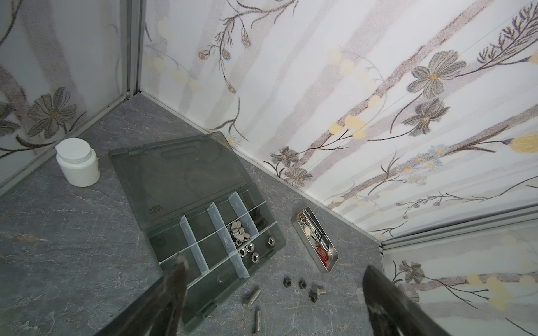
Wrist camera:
- Left or right: which way must the jaws travel to line up with the silver screw near x=247, y=303?
- Left.
- How far do the arm's fingertips sit from the white bottle near x=75, y=156? Measure in inches.
- 16.1 inches.
- How far forward of the tool tip is the silver screw near x=247, y=303, along the tool axis? Measure in inches.
- 7.8 inches.
- As the gripper's camera sees it, which way, up or down, to aim at the silver screw near x=247, y=303?
- Down.
